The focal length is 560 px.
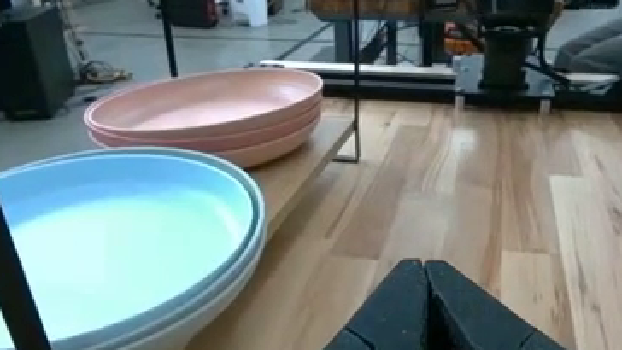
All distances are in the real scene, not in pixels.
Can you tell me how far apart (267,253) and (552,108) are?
17.21 inches

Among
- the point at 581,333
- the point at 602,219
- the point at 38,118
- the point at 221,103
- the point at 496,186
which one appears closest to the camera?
the point at 581,333

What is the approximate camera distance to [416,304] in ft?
0.26

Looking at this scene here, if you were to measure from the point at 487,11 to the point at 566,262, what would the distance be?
0.23 meters

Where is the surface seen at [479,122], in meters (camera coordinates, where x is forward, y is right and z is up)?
(0.638, 0.200, 0.063)

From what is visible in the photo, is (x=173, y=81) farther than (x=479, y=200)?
Yes

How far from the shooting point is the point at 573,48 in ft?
6.47

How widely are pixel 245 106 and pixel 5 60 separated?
317.9 cm

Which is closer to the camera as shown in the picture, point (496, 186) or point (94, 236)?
point (94, 236)

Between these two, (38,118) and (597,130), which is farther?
(38,118)

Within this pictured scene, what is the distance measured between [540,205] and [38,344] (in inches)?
15.07

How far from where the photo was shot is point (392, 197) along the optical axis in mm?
484

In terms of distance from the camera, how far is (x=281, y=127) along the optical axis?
17.26 inches

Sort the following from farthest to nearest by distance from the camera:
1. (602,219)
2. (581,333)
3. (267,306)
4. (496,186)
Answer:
(496,186) → (602,219) → (267,306) → (581,333)

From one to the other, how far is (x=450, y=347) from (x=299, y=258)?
13.19 inches

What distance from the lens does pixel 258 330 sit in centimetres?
34.2

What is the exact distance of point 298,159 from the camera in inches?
18.37

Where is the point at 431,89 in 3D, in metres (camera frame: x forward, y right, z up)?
(0.712, 0.158, 0.111)

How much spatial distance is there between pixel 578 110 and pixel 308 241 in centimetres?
42.3

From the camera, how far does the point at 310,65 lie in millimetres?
864

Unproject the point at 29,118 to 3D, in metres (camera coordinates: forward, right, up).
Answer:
(3.346, -1.579, 0.317)

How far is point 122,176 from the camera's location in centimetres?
38.2

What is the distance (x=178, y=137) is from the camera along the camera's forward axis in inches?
15.97
